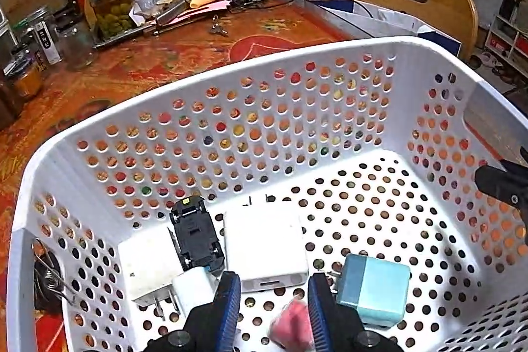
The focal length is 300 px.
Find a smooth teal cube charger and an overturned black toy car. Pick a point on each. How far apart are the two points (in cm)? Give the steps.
Smooth teal cube charger: pixel (375, 289), depth: about 18.1 cm
Overturned black toy car: pixel (198, 240), depth: about 21.7 cm
Offset in the image plane: about 12.4 cm
Depth offset = 21.7 - 18.1 = 3.6 cm
Straight-line distance = sqrt(offset in the image plane^2 + depth offset^2) = sqrt(12.4^2 + 3.6^2) = 12.9 cm
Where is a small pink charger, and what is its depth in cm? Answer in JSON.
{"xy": [293, 326], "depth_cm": 16.6}
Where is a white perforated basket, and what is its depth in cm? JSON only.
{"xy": [438, 61], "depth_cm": 18.8}
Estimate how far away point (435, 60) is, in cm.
19.0
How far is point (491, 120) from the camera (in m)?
0.164
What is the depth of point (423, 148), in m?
0.243
